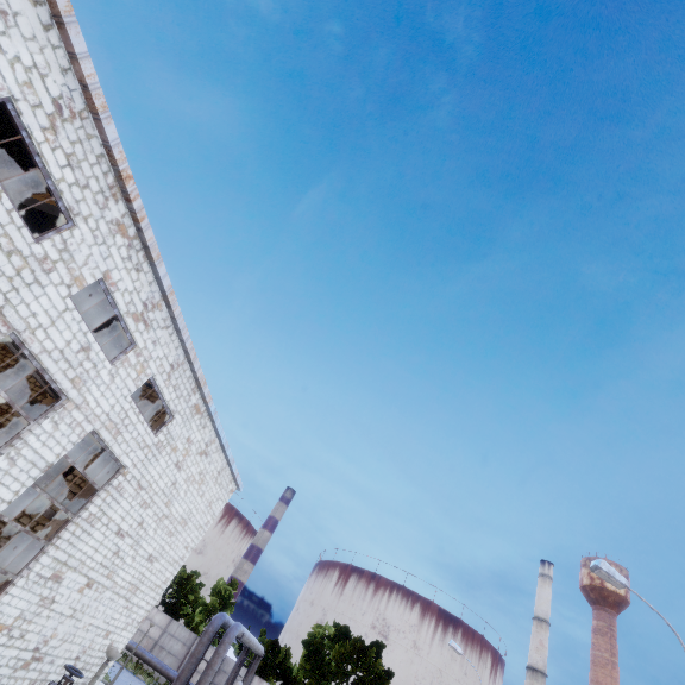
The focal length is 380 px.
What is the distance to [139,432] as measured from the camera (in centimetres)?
1487

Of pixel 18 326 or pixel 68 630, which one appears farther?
pixel 68 630

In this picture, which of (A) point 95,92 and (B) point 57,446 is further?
(B) point 57,446

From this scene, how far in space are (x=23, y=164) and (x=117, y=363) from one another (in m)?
7.02

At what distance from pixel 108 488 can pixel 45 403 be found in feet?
13.6

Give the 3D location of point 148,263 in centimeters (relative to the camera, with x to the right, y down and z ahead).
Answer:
(-624, -255, 1245)

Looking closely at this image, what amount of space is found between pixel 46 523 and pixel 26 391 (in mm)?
7034

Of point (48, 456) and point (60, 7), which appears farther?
point (48, 456)

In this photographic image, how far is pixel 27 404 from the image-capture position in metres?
17.6

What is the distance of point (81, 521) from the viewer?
13780 millimetres

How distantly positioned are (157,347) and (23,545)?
8.21 m

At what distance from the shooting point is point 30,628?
43.9 ft

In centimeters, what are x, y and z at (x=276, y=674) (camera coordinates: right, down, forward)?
(-594, 3009, 3479)

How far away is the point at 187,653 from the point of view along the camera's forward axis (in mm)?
32627

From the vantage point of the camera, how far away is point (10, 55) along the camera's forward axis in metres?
7.72

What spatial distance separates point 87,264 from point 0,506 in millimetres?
7111

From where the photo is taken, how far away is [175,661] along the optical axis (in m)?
32.3

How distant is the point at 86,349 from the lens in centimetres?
1153

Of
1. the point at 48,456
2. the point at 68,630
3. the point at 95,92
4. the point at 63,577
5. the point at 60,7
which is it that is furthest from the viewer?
the point at 68,630

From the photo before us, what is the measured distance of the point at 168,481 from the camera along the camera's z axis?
58.1ft

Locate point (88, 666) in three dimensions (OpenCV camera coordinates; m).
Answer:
(-11.15, 14.25, 17.17)

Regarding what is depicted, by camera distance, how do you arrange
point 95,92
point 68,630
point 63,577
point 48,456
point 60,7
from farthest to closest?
point 68,630 → point 63,577 → point 48,456 → point 95,92 → point 60,7

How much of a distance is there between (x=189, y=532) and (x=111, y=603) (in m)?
4.67
